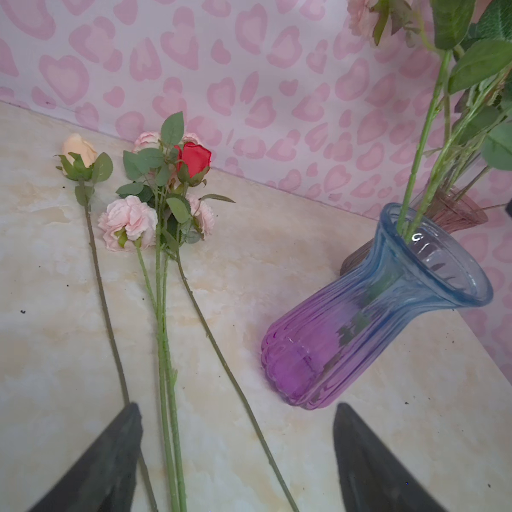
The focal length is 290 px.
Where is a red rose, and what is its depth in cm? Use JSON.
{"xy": [196, 155], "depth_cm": 42.2}
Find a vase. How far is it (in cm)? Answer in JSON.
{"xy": [327, 340], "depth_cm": 28.4}
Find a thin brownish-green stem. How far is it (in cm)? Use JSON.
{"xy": [199, 312], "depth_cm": 36.2}
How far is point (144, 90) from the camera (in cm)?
51.9
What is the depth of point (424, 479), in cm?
35.2
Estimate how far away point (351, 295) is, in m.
0.27
